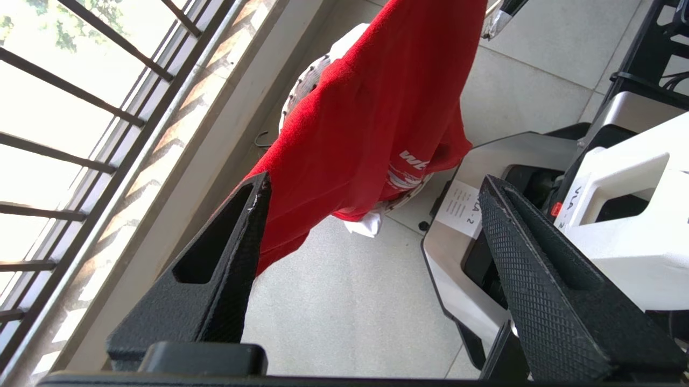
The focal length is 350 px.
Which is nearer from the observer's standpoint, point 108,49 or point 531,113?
point 108,49

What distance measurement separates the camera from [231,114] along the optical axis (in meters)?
0.954

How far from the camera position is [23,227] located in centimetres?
76.5

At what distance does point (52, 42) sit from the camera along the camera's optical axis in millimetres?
640

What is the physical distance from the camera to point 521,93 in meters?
1.037

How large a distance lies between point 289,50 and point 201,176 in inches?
18.21

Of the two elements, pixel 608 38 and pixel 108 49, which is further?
pixel 608 38

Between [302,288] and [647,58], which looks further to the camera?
[302,288]

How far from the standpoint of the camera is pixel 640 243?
0.919 feet

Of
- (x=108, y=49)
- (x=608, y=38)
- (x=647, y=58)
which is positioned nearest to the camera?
(x=647, y=58)

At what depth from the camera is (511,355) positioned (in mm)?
443

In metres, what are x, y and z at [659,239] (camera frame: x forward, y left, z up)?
(0.262, -0.239, -0.031)

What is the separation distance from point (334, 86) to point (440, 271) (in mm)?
670

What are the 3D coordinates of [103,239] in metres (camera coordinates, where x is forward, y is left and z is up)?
(0.854, 0.593, -0.101)

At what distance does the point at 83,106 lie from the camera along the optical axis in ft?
2.423

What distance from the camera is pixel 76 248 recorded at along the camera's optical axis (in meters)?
0.826

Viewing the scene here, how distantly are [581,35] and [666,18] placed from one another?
2.103 ft

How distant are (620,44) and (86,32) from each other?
1.356 m

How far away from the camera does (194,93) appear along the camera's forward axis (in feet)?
2.888

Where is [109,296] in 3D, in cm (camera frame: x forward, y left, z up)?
(87.8, 59.7, -25.0)

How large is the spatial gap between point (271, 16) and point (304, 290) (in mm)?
763

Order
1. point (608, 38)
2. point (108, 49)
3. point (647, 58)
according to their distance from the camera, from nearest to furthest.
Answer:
point (647, 58) → point (108, 49) → point (608, 38)

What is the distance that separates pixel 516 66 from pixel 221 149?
91.3cm
